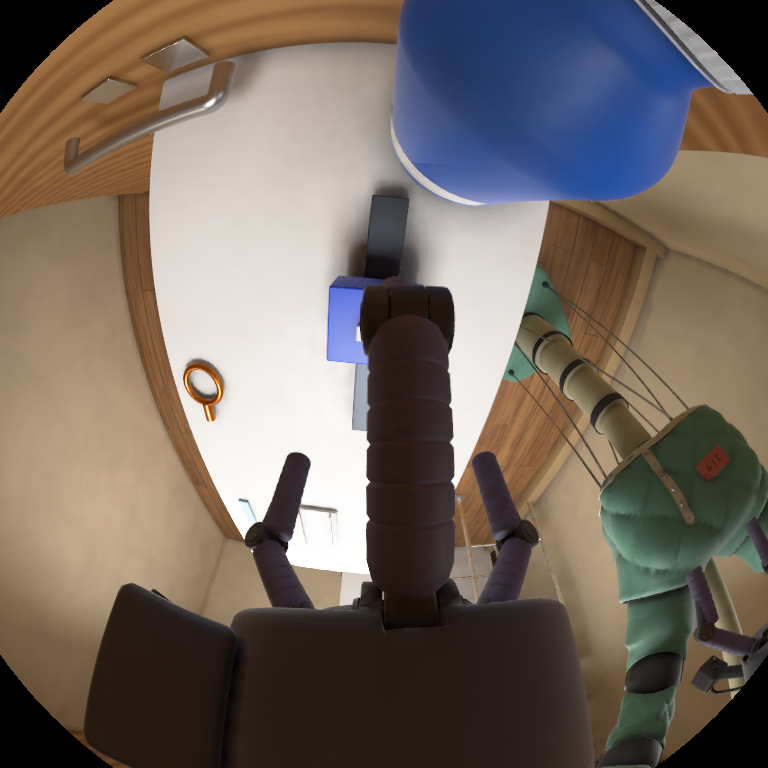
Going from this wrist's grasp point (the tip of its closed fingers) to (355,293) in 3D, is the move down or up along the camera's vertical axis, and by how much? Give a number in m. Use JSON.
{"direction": "up", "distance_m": 0.100}

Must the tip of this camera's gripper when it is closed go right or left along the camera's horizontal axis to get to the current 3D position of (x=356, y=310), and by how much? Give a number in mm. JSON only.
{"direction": "left", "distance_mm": 30}

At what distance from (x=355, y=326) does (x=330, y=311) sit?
2.8cm

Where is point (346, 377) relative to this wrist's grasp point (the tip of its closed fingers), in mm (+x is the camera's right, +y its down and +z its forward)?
(-58, -25, 271)

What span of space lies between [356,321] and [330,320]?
0.025 metres

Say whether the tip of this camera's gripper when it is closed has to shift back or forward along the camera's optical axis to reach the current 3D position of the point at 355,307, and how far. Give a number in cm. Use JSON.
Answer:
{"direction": "forward", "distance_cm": 12.9}

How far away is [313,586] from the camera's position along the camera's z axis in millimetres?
2452

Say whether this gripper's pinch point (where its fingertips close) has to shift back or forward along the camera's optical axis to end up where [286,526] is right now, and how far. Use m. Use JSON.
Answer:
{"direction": "back", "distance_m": 0.024}

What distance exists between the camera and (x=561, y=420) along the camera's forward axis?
167.6 cm

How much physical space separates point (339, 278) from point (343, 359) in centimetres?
8.5

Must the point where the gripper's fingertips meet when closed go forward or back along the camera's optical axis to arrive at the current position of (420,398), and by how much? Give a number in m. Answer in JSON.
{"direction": "back", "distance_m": 0.090}

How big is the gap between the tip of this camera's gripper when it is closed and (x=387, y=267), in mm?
219

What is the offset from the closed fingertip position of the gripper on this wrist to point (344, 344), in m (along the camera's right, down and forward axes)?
(-0.044, -0.056, 0.150)

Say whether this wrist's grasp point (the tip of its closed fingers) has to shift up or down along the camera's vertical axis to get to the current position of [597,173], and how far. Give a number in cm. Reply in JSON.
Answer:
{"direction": "up", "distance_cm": 10.7}

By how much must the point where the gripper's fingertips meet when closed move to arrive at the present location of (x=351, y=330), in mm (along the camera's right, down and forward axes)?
(-36, -68, 142)

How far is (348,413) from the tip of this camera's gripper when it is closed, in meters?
0.313

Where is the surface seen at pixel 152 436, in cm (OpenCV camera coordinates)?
(-171.4, 38.9, 158.1)

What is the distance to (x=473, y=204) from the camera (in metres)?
0.242

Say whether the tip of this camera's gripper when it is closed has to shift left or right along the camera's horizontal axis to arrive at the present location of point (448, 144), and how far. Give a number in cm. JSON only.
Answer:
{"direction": "right", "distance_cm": 3.1}

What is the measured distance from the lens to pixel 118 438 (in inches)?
47.79
